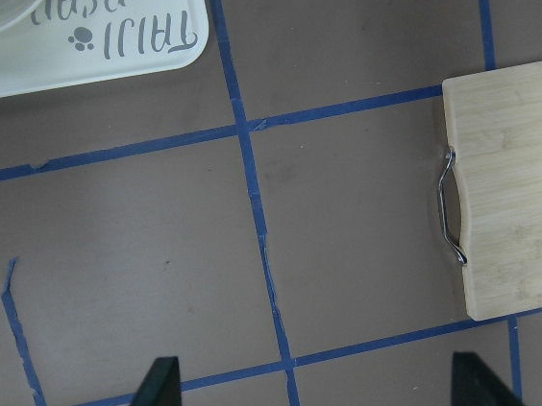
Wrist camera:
Q: How far is the point at (431, 83) from where the picture was taken?
A: roughly 41.0 centimeters
Q: What's the distance from my viewpoint to the point at (255, 96)?
A: roughly 40.2 centimeters
Q: Range to the point at (297, 317)?
A: roughly 44.2 centimeters
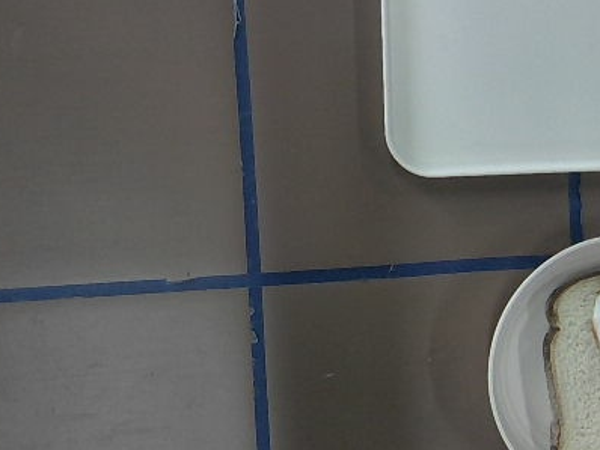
Q: How far is the point at (448, 309) from where the picture was taken?
A: roughly 52.3 centimeters
Q: What's the distance from my viewpoint to the point at (439, 83)?
A: roughly 51.7 centimeters
Q: Range to the point at (41, 143)?
A: roughly 49.8 centimeters
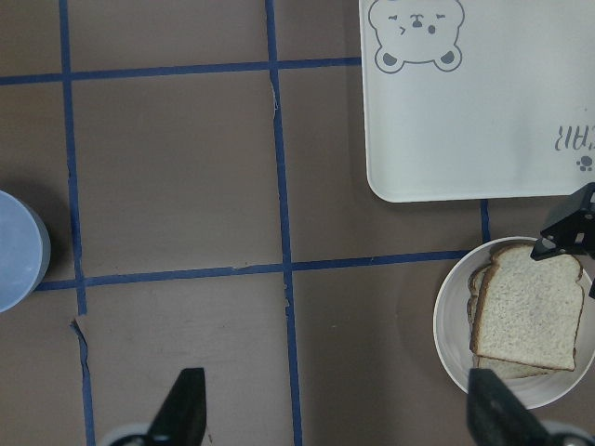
Q: How far is the point at (57, 19) from where the picture was taken?
A: roughly 50.1 centimeters
Q: What's the distance from my viewpoint to the point at (315, 181)?
A: roughly 51.2 centimeters
Q: Range to the point at (61, 165)?
A: roughly 50.0 centimeters
